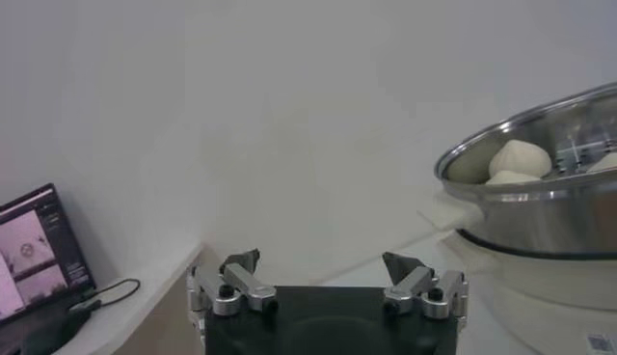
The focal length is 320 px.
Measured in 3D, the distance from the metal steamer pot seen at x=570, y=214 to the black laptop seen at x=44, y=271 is 97.2 cm.
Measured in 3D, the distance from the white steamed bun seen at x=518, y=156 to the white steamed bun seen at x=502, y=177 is 6.0 cm.
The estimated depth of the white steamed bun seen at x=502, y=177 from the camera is 39.8 cm.
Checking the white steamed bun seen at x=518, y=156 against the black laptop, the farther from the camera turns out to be the black laptop.
